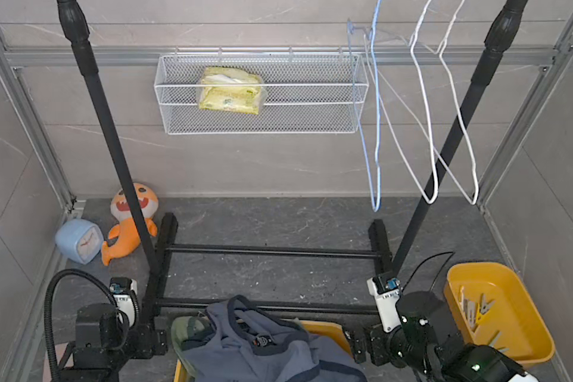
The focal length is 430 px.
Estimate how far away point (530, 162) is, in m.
1.083
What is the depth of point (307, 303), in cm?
102.3
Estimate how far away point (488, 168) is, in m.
1.192
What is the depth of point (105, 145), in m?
0.736
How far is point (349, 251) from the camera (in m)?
1.129
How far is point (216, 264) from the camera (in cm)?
109.3
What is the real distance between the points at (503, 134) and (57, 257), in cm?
119.5
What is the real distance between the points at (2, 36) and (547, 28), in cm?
114.1
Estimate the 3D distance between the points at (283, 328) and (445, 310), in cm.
35.1
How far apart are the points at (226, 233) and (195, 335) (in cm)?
35.2
